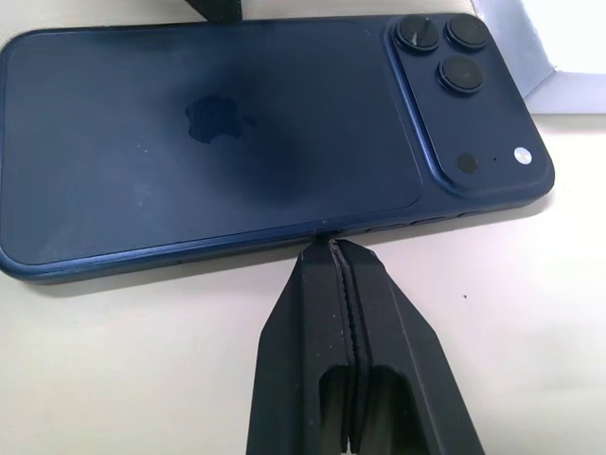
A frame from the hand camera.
Operator: Compare the depth of the point at (353, 187) and the point at (427, 395); which is closer to the camera?
Robot: point at (427, 395)
Operator: Compare the depth of the point at (215, 272) and the point at (335, 306); which is closer to the camera?
Robot: point at (335, 306)
Operator: Compare the depth of the point at (381, 87) and the point at (62, 152); which is closer to the camera?
Robot: point at (62, 152)
Operator: Any idea how far the point at (215, 272) is from the point at (353, 187) (inches)? Just the number.
Robot: 1.6
